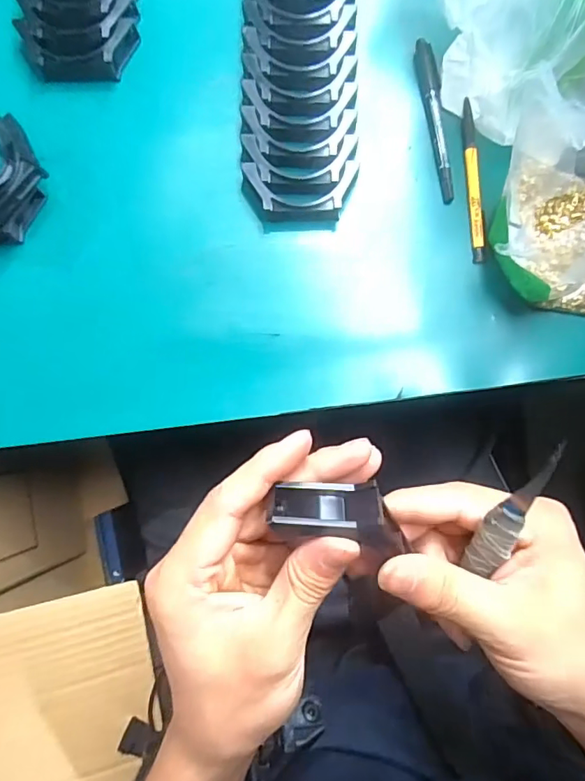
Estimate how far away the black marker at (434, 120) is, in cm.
42.4
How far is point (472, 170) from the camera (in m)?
0.419
